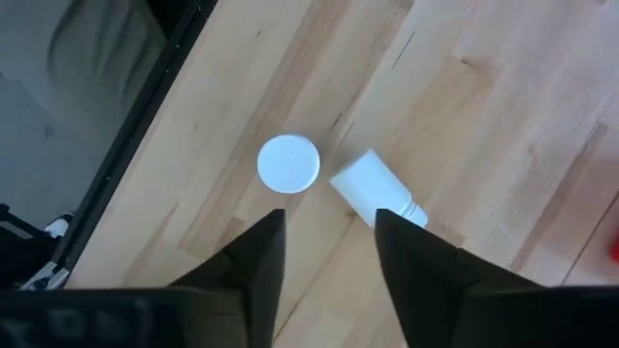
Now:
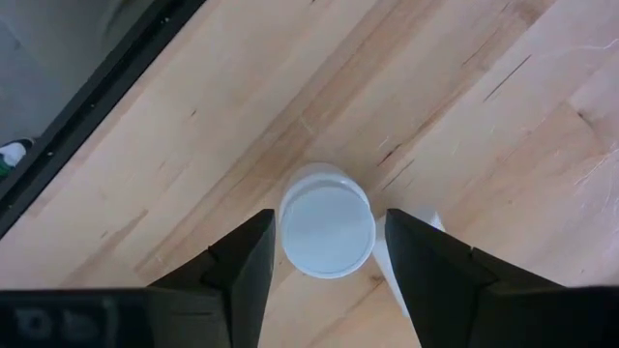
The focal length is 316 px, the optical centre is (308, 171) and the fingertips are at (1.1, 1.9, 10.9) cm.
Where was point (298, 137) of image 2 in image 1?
[269, 127]
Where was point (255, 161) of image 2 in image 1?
[244, 151]
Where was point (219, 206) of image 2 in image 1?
[226, 187]
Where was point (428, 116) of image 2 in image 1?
[356, 90]
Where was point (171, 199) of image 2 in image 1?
[193, 190]
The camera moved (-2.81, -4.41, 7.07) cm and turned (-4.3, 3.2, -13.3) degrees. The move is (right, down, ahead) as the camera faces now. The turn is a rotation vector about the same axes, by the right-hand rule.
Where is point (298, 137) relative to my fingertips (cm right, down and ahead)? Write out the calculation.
Same point in image 1: (269, 127)
Lens distortion: small
Without the rotation = (269, 127) rotated by (4.3, -3.2, 13.3) degrees = (265, 92)
Shift in y = 92 - 137 = -45 px
Pixels from centre = 92 - 171 = -79 px
Depth = (focal length * move down - pixels from centre * move ahead) / shift = (316 * (-4.41) - (-79) * 7.07) / (-45) = (-1393.56 - (-558.53)) / (-45) = -835.03 / (-45) = 18.6 cm
Right of the camera = (x - centre x) * depth / focal length = (298 - 308) * 18.6 / 316 = -0.6 cm
Down from the camera = (y - centre y) * depth / focal length = (137 - 171) * 18.6 / 316 = -2.0 cm
From the fingertips = (right, down, depth) - fingertips = (-0.6, -2.0, 18.6) - (1.1, 1.9, 10.9) = (-1.7, -3.9, 7.7) cm
Between the fingers? no
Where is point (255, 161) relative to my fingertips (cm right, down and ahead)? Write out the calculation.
Same point in image 1: (244, 151)
Lens distortion: small
Without the rotation = (244, 151) rotated by (4.3, -3.2, 13.3) degrees = (234, 110)
Shift in y = 110 - 161 = -51 px
Pixels from centre = 110 - 171 = -61 px
Depth = (focal length * move down - pixels from centre * move ahead) / shift = (316 * (-4.41) - (-61) * 7.07) / (-51) = (-1393.56 - (-431.27)) / (-51) = -962.29 / (-51) = 18.9 cm
Right of the camera = (x - centre x) * depth / focal length = (255 - 308) * 18.9 / 316 = -3.2 cm
Down from the camera = (y - centre y) * depth / focal length = (161 - 171) * 18.9 / 316 = -0.6 cm
From the fingertips = (right, down, depth) - fingertips = (-3.2, -0.6, 18.9) - (1.1, 1.9, 10.9) = (-4.3, -2.5, 8.0) cm
Between the fingers? no
